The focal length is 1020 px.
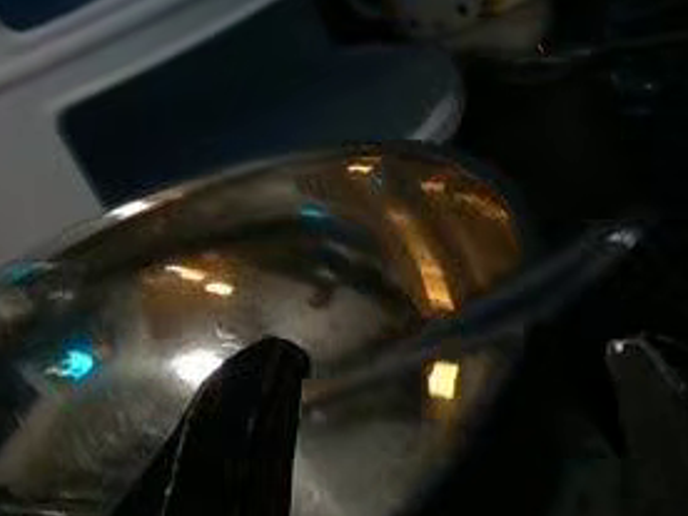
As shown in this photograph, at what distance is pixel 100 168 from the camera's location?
1.165 feet

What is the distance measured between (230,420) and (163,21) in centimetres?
25.9

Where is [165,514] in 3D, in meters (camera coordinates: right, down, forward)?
(-0.014, 0.020, 0.081)

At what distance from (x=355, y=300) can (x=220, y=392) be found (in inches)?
4.44

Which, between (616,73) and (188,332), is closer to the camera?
(188,332)

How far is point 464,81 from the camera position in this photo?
47.3cm

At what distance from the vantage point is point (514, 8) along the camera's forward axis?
461 millimetres

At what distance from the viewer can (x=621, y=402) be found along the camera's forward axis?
0.355 feet

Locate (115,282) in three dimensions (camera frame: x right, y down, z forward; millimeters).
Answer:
(-56, 6, 251)

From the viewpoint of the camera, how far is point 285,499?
0.092 metres

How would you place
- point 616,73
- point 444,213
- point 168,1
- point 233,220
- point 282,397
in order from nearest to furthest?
1. point 282,397
2. point 444,213
3. point 233,220
4. point 168,1
5. point 616,73

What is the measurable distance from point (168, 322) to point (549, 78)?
25.4 centimetres

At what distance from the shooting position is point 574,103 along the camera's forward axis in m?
0.403

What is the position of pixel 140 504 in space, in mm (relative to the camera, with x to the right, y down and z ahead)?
(-17, 20, 84)

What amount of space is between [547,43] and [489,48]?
0.027m

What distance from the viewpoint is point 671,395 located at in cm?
9.4

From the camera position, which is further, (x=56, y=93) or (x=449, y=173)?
(x=56, y=93)

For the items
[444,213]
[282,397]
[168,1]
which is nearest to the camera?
[282,397]

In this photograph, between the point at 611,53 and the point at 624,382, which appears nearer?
the point at 624,382

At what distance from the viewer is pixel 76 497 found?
219 mm

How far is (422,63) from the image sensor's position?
0.457m

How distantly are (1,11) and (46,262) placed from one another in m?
0.111

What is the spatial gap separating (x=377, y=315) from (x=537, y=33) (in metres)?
0.299
